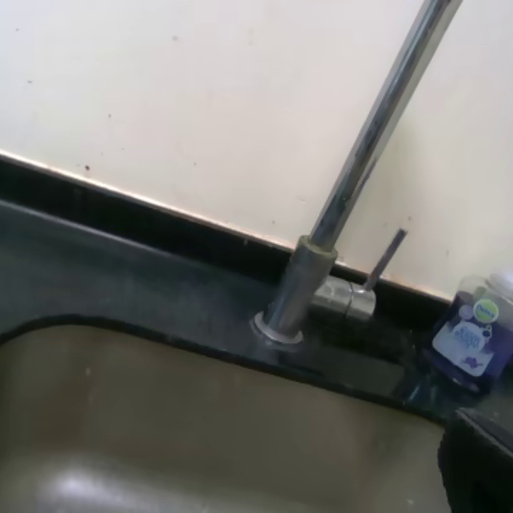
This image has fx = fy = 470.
The lateral move that lines the hand up with the slim metal faucet at x=359, y=156 is 8.8 centimeters to the right.
The remaining forward travel before the fingers are even with the small soap bottle at x=483, y=328 is 26.6 centimeters.
The lateral offset of the small soap bottle at x=483, y=328 from the gripper fingertips is 22.8 centimeters to the right.
In the pointing direction, the distance still to close between the jaws and the slim metal faucet at x=359, y=156 is 26.8 centimeters.
